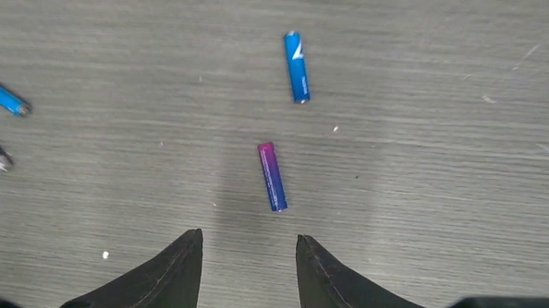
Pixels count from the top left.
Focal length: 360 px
How far is the blue battery at (293, 41) laterally from where the fingertips are? (in inches) 1.0 inches to the right.
Quick one: depth of the purple battery at (266, 151)? (in inches) 8.7 inches.
How far in the gripper's pointing direction does the blue battery at (293, 41) lie beyond the fingertips? (in inches) 5.1 inches.
